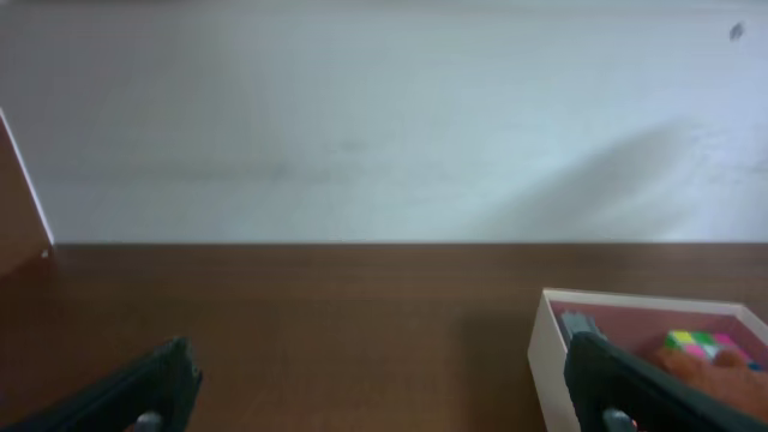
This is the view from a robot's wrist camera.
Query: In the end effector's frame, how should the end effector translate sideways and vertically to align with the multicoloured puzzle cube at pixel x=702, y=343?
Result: right by 313 mm, down by 207 mm
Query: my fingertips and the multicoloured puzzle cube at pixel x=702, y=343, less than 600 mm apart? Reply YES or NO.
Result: YES
